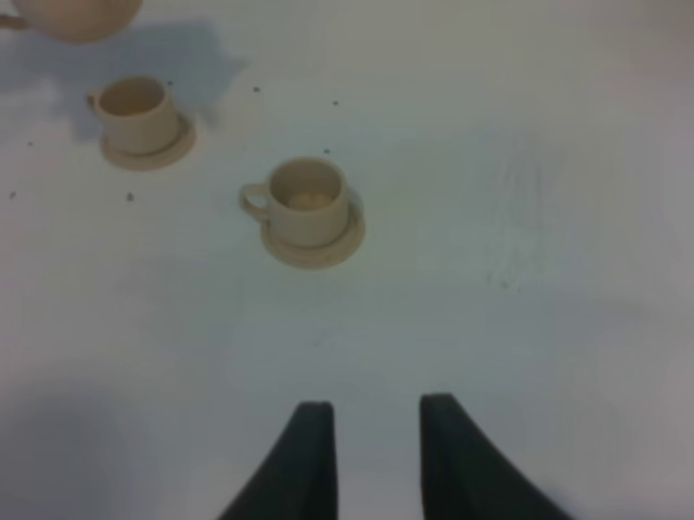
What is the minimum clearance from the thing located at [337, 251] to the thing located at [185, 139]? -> 115 millimetres.
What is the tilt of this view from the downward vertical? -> 40°.
